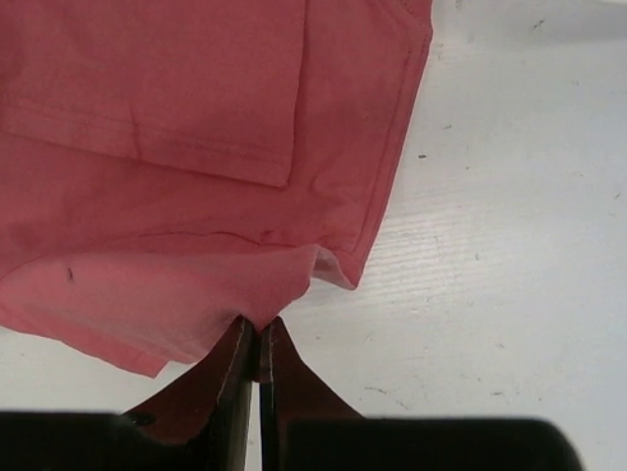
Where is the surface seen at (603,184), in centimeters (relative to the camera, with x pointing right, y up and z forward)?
(17.4, 3.0, 31.3)

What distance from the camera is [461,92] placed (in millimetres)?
299

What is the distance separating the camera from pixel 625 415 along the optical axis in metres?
0.36

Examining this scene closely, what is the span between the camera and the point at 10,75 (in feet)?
0.93

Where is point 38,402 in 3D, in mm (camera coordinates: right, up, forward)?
(-206, -125, 351)

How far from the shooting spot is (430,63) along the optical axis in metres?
0.29

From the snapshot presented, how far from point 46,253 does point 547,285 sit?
324mm

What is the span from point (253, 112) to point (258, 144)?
1.8 cm

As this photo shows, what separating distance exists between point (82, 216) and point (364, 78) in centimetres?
19.3

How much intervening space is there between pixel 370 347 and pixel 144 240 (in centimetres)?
16.6

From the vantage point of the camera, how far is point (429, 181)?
31.2 centimetres

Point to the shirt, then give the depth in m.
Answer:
(127, 84), 0.289 m

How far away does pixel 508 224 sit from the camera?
31.9 centimetres

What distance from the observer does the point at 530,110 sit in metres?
0.30

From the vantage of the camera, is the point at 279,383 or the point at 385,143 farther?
the point at 385,143

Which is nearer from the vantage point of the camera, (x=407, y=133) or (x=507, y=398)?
(x=407, y=133)

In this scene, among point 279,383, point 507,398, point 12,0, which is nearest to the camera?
point 279,383

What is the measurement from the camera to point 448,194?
0.31 metres
